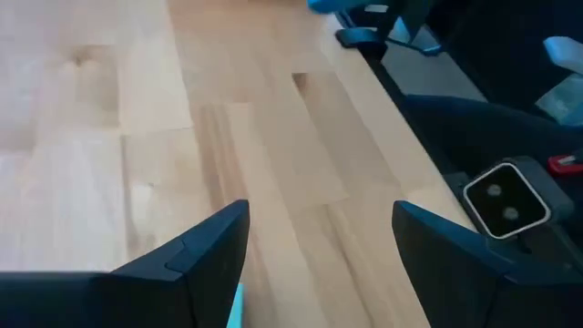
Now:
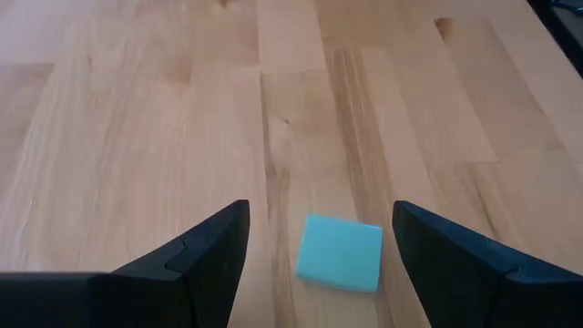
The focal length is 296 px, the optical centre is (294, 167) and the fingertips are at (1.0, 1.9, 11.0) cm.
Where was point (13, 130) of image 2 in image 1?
out of view
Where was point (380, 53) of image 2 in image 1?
[245, 107]
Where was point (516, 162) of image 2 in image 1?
[362, 198]
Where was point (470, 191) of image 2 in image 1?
[327, 231]
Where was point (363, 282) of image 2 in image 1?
out of view
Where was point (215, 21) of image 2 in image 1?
[67, 81]
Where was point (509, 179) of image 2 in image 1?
[358, 213]
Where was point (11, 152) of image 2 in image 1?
out of view
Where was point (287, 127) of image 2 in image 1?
[151, 191]
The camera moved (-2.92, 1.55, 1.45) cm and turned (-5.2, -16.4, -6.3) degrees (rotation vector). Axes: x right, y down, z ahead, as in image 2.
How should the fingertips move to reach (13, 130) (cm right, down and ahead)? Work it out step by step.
Same point in image 1: out of view, so can't triangulate
Depth ≈ 17.4 cm
Right of the camera ≈ -16.7 cm
Down from the camera ≈ -2.2 cm
From the fingertips = (right, down, depth) - fingertips = (-16.7, -2.2, 17.4) - (1.0, 1.9, 11.0) = (-17.7, -4.1, 6.4) cm
Between the fingers? no
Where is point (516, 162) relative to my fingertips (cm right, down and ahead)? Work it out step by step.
Same point in image 1: (362, 198)
Lens distortion: small
With the camera's turn undone = (362, 198) rotated by (5.2, 16.4, 6.3) degrees = (456, 186)
Parallax in x = 456 - 516 = -60 px
Pixels from centre = 456 - 294 = 162 px
Depth = (focal length * move right - pixels from centre * move ahead) / parallax = (296 * (-2.92) - 162 * 1.45) / (-60) = (-864.32 - 234.9) / (-60) = -1099.22 / (-60) = 18.3 cm
Right of the camera ≈ 13.9 cm
Down from the camera ≈ -0.3 cm
From the fingertips = (right, down, depth) - fingertips = (13.9, -0.3, 18.3) - (1.0, 1.9, 11.0) = (12.9, -2.2, 7.3) cm
Between the fingers? no
